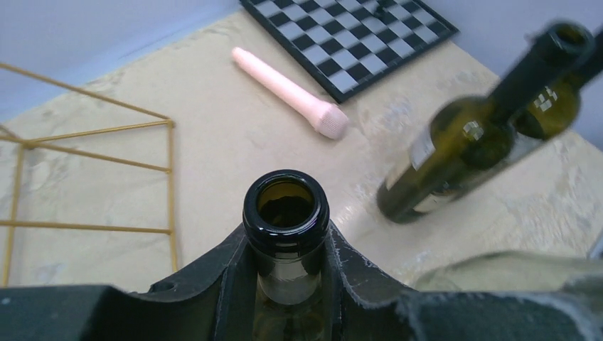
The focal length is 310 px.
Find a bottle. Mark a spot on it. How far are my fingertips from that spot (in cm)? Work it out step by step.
Where the fingertips would meet: pixel (289, 223), depth ≈ 14.8 cm
Bottle: pixel (463, 143), depth ≈ 25.7 cm
Forward = object depth - fingertip depth = 25.7 - 14.8 = 10.9 cm
Right of the fingertips ≈ 14.1 cm
Down from the fingertips ≈ -4.9 cm
Distance = √(forward² + right² + down²) = √(10.9² + 14.1² + (-4.9)²) = 18.5 cm
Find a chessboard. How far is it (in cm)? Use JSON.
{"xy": [350, 46], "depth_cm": 54.3}
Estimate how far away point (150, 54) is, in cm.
52.3
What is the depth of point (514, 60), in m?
0.56
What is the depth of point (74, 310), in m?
0.03
